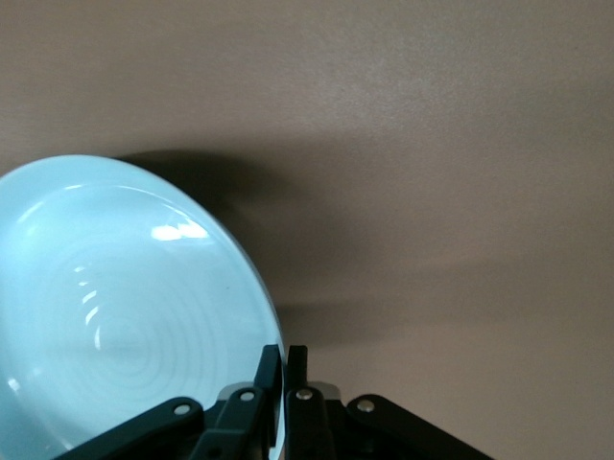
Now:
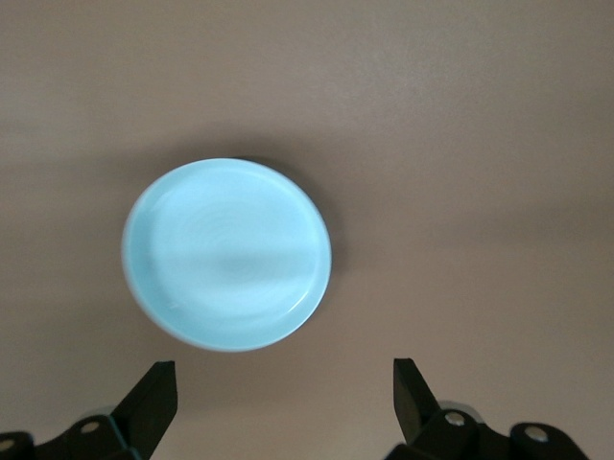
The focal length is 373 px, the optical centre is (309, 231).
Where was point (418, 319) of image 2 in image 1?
[463, 419]
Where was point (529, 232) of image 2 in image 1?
out of view
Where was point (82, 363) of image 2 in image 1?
out of view
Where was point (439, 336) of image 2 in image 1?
[497, 445]
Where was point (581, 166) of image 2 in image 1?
out of view
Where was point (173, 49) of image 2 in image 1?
out of view
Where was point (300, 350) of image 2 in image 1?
out of view
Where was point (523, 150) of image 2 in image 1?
out of view
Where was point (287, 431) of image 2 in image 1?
out of view
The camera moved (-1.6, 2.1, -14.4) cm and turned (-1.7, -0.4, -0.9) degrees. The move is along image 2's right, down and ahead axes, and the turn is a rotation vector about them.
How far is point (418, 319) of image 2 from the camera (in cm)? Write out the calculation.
Same point in image 1: (463, 419)
Lens distortion: small
With the camera's turn undone = (463, 419) rotated by (1.7, 0.4, 0.9) degrees = (461, 408)
Disparity in y = 408 - 319 = 89 px
Pixels from centre = 408 - 231 = 177 px
Depth = (focal length · move down - pixels from centre · move ahead) / disparity = (373 · 2.1 - 177 · (-14.4)) / 89 = (783.3 - (-2548.8)) / 89 = 3332.1 / 89 = 37.4 cm
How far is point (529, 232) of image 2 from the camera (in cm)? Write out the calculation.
Same point in image 1: out of view, so can't triangulate
Depth ≈ 34.2 cm
